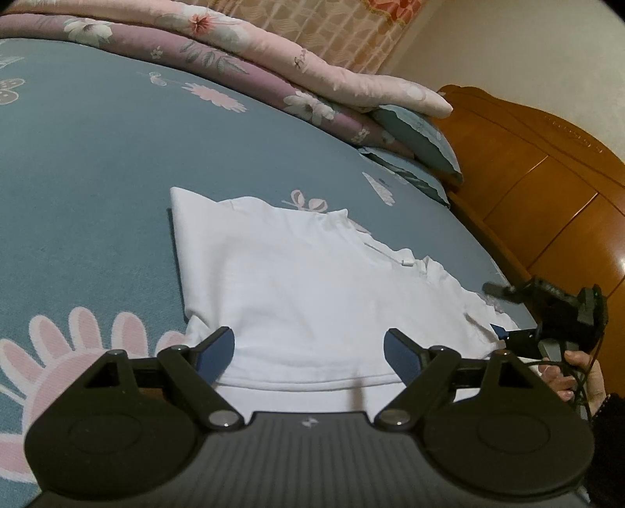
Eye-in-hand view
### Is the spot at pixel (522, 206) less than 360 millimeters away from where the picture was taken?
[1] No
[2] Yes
1

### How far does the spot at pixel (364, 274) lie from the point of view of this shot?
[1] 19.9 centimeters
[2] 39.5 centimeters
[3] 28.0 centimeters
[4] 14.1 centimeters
3

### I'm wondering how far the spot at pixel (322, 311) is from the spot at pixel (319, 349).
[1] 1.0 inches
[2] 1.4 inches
2

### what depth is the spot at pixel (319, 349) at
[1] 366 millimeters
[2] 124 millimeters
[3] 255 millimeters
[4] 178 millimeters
4

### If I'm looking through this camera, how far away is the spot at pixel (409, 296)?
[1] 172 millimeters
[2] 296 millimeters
2

